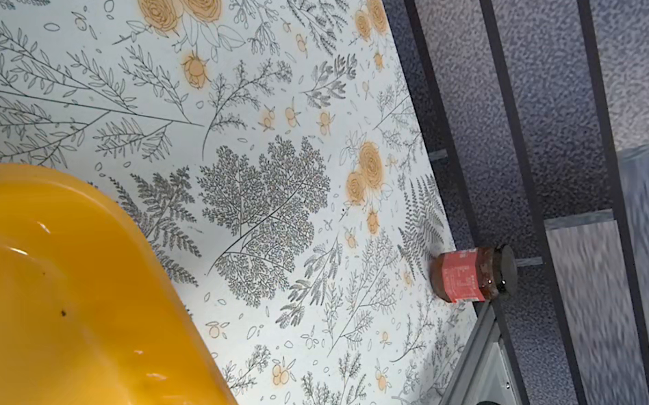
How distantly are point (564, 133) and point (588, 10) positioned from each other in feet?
0.395

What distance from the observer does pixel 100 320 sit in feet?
0.730

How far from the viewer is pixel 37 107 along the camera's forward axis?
0.235m

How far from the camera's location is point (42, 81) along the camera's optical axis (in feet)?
0.789

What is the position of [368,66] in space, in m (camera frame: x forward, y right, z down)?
(0.509, 0.046, -0.130)

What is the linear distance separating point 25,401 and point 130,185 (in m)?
0.117

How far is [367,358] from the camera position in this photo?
1.361ft

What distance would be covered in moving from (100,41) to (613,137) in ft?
1.721

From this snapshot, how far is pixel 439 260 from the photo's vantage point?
0.539 metres

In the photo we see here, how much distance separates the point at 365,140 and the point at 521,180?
0.248 meters

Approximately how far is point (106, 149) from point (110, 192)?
0.023 metres

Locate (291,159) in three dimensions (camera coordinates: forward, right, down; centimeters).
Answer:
(38.3, -2.7, -3.0)

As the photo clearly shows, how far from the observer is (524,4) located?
54.3 centimetres

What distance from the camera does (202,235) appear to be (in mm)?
298

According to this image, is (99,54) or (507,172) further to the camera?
(507,172)

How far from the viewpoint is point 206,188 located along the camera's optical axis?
30.9 cm

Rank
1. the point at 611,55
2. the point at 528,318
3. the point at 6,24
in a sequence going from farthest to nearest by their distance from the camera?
the point at 528,318 > the point at 611,55 > the point at 6,24

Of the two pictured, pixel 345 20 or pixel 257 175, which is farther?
pixel 345 20

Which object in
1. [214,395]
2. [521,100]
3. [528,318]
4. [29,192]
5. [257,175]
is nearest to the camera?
[29,192]

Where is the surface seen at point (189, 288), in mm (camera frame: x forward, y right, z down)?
(282, -84, 51)

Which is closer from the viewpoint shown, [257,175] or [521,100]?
[257,175]

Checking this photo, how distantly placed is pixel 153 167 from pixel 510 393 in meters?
0.639

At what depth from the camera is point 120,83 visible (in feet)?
0.902
